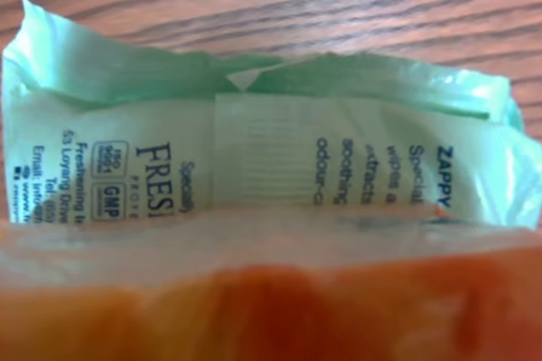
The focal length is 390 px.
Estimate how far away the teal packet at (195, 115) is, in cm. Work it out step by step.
Physical size ≈ 20.6 cm
Edges: (2, 111), (521, 124)
Size in pixels = √((521 - 2)² + (124 - 111)²) = 519 px
Distance = focal length × physical size / size in pixels = 390 × 20.6 / 519 = 15.5 cm
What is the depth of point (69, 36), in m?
0.145
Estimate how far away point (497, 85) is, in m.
0.156
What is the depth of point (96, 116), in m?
0.152
